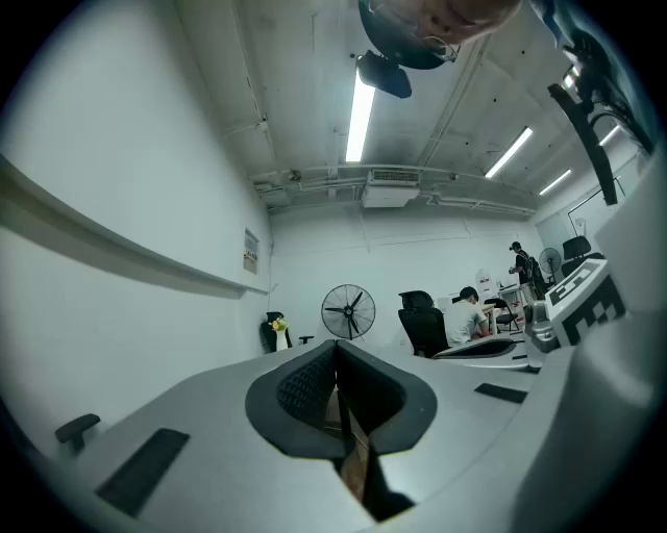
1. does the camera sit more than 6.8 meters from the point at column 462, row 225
nope
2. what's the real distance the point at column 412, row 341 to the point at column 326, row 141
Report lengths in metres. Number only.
2.78
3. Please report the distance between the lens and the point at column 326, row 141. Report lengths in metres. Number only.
1.94
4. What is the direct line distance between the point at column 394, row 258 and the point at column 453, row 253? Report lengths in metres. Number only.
1.55
